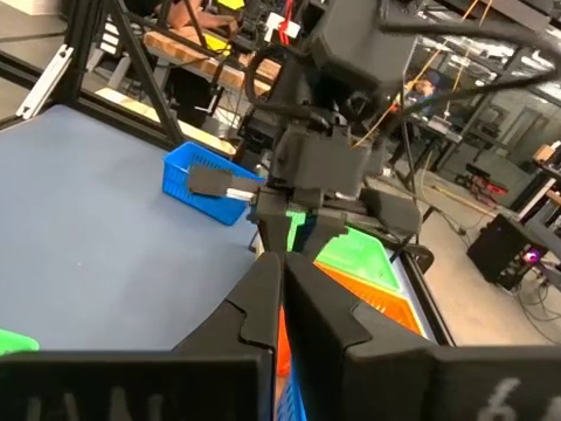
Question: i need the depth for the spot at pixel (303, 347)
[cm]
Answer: 8.5

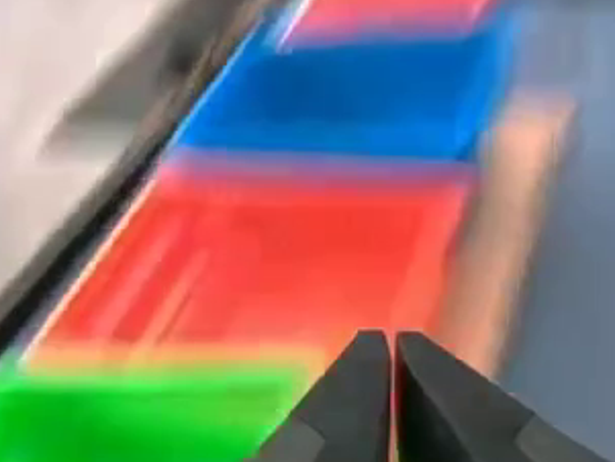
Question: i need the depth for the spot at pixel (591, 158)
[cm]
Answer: 42.4

